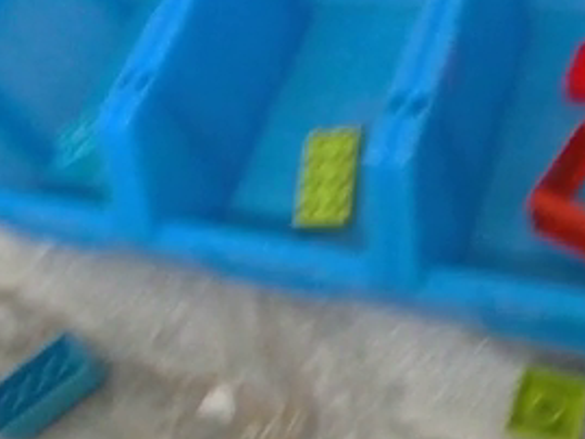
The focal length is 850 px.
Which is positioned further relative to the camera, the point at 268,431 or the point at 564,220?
the point at 268,431

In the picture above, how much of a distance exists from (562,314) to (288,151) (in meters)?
0.221

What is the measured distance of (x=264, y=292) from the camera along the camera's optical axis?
1.601 feet

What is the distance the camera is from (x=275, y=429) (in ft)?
1.452

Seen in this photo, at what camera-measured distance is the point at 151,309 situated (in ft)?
1.668

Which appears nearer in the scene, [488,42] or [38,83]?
[488,42]

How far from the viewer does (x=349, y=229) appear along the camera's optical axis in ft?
1.596

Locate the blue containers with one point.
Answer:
(268, 240)

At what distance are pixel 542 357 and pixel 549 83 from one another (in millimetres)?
166

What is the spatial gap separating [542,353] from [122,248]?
265 millimetres

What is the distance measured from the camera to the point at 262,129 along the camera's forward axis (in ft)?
1.776

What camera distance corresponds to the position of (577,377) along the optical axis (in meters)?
0.404

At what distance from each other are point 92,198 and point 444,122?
0.270 metres

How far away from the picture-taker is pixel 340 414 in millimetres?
435

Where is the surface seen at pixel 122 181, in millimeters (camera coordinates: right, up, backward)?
(-88, 20, -446)

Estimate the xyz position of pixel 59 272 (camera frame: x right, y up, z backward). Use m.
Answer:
(-0.149, -0.034, -0.548)

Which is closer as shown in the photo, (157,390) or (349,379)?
(349,379)

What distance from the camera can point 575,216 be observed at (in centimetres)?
40.4
